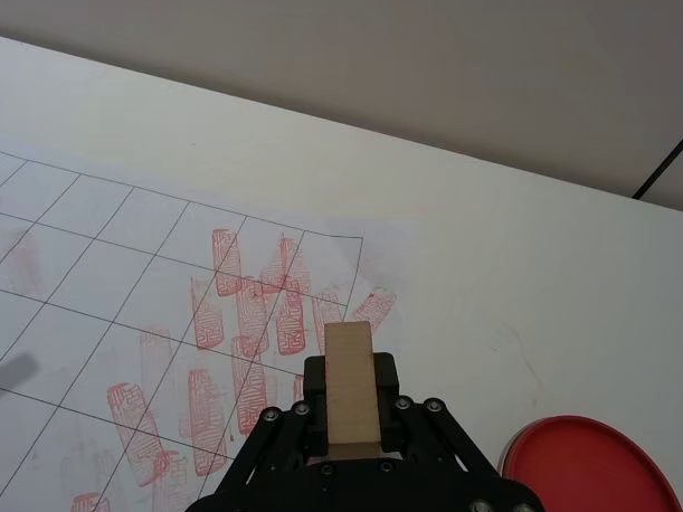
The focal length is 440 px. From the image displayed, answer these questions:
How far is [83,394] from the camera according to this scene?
0.18 metres

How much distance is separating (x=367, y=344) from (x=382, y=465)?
0.165 ft

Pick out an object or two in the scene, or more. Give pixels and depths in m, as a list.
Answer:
- stamp (350, 385): 0.151 m
- marked paper (94, 269): 0.212 m

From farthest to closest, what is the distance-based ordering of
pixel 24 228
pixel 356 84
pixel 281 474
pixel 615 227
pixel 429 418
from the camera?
pixel 356 84
pixel 615 227
pixel 24 228
pixel 429 418
pixel 281 474

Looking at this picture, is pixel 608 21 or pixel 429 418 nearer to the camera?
pixel 429 418

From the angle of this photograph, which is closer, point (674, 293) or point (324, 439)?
point (324, 439)

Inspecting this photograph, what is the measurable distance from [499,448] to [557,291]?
0.09 m

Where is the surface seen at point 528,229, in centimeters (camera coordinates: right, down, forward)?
(10.7, -1.5, 25.2)

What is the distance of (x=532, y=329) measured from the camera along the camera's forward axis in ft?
0.72

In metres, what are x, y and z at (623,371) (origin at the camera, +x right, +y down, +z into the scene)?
(0.136, 0.056, 0.211)

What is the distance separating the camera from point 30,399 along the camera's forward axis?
178 millimetres

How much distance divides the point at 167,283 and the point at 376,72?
0.18 metres

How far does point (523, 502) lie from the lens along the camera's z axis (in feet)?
0.33

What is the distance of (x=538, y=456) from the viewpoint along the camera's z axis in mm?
183

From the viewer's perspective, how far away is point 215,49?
0.29 m

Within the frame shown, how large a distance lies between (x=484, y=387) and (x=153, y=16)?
0.999 feet

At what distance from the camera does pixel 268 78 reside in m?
0.30

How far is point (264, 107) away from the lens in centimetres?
29.1
